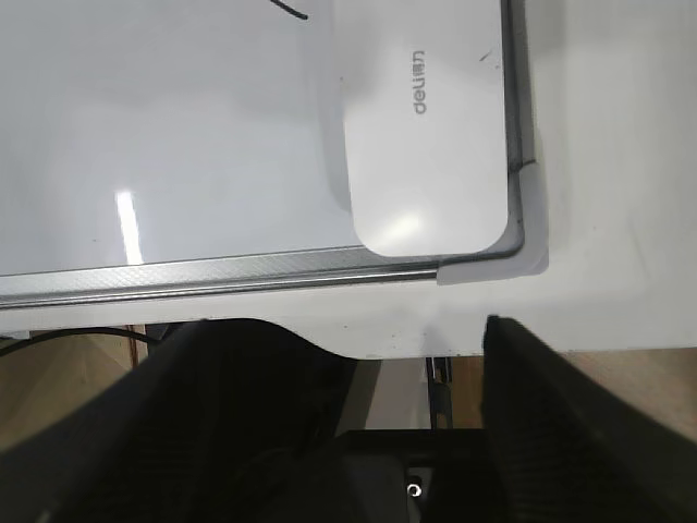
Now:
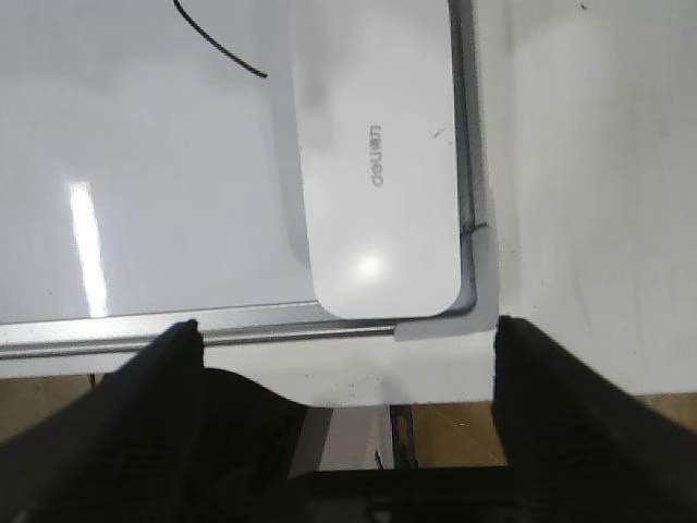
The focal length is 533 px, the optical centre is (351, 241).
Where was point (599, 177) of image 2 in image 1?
[656, 111]
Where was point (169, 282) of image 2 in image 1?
[210, 228]
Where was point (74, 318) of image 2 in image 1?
[116, 266]
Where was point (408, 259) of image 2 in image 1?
[453, 192]
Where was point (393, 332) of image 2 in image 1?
[436, 276]
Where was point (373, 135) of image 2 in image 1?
[415, 61]
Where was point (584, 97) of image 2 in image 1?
[639, 26]
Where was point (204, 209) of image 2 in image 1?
[244, 153]
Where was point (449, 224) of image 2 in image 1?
[496, 154]
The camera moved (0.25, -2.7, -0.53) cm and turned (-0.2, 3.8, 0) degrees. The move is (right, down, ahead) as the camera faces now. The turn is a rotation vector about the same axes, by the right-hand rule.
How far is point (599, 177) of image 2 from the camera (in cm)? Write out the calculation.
In image 1: (656, 111)
Lens distortion: small
Without the rotation = (656, 111) rotated by (0.2, -3.8, 0) degrees = (611, 114)
Parallax in y = 114 - 177 = -63 px
Pixels from centre = 114 - 241 = -127 px
Depth = (focal length * move down - pixels from centre * move ahead) / parallax = (533 * (-2.7) - (-127) * (-0.53)) / (-63) = (-1439.1 - 67.31) / (-63) = -1506.41 / (-63) = 23.9 cm
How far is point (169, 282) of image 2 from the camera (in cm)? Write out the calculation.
In image 1: (210, 228)
Lens distortion: small
Without the rotation = (210, 228) rotated by (0.2, -3.8, 0) degrees = (171, 226)
Parallax in y = 226 - 282 = -56 px
Pixels from centre = 226 - 241 = -15 px
Depth = (focal length * move down - pixels from centre * move ahead) / parallax = (533 * (-2.7) - (-15) * (-0.53)) / (-56) = (-1439.1 - 7.95) / (-56) = -1447.05 / (-56) = 25.8 cm
